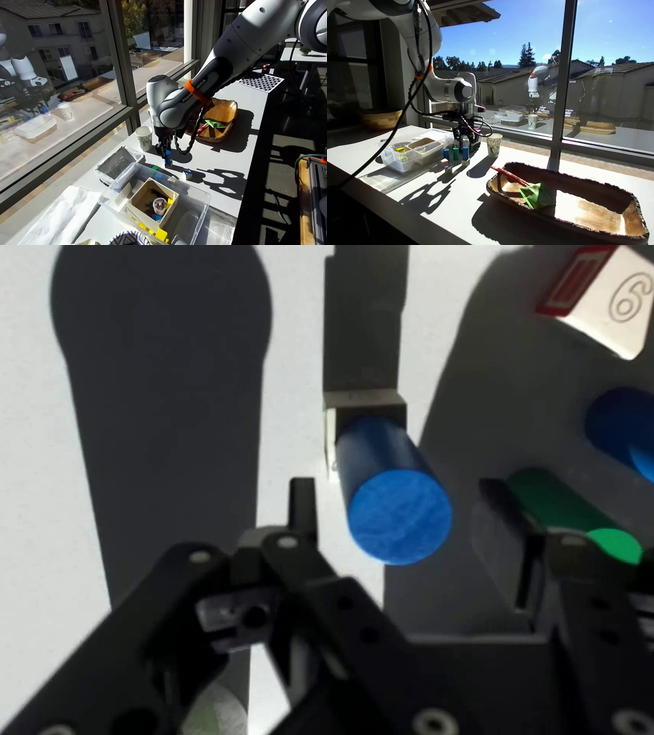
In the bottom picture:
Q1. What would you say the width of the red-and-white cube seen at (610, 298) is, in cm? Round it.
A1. 3 centimetres

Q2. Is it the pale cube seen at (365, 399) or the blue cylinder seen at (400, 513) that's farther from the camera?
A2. the pale cube

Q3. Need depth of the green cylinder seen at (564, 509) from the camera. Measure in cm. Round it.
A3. 21 centimetres

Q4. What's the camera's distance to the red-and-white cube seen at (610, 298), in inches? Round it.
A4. 8 inches

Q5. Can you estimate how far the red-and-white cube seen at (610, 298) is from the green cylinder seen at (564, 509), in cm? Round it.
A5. 8 centimetres

